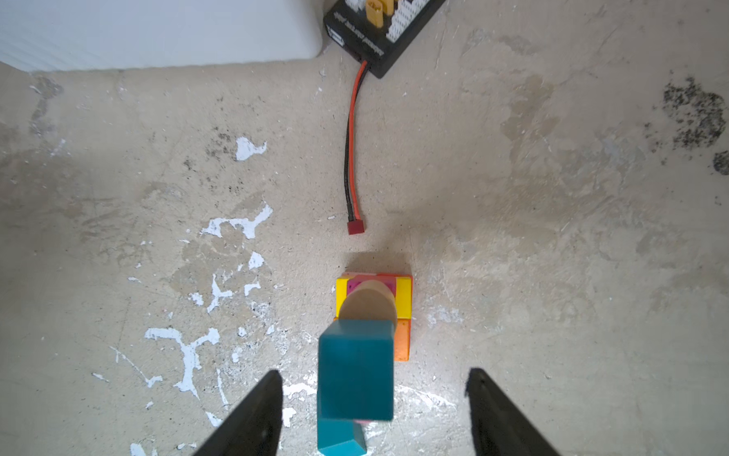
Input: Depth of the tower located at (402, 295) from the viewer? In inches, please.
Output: Roughly 8.3 inches
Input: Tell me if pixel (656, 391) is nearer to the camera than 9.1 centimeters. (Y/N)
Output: N
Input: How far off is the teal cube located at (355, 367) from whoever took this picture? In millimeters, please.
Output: Roughly 105 millimeters
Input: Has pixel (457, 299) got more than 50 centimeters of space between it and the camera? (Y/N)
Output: N
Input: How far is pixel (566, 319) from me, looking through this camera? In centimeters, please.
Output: Roughly 22.1 centimeters
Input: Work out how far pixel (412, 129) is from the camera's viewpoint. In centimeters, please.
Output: Roughly 24.6 centimeters
